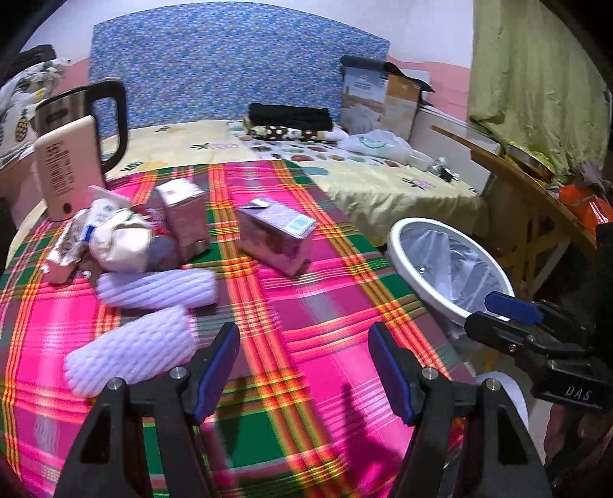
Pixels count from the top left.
depth to the cardboard box near (383, 95) (mm):
972
the plaid-covered table near (326, 306) depth (mm):
214
bed position in the image:
(383, 180)
